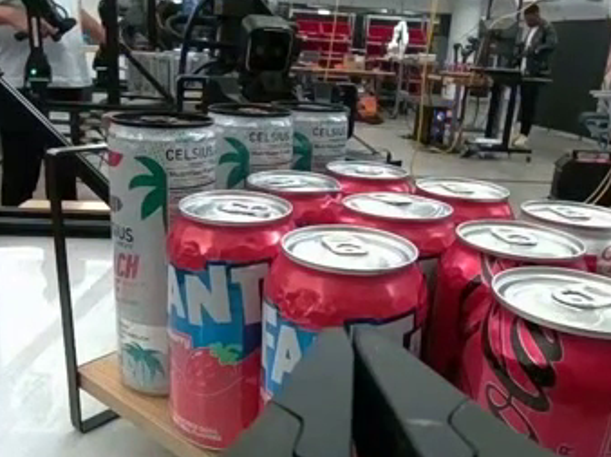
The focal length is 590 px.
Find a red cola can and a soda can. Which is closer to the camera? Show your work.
Red cola can: pixel (568, 356), depth ≈ 17.5 cm
Soda can: pixel (226, 232), depth ≈ 25.9 cm
Compare the depths: 17.5 < 25.9
Closer to the camera: red cola can
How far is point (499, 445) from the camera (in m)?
0.064
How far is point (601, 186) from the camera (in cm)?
472.7
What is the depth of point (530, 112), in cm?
507.2
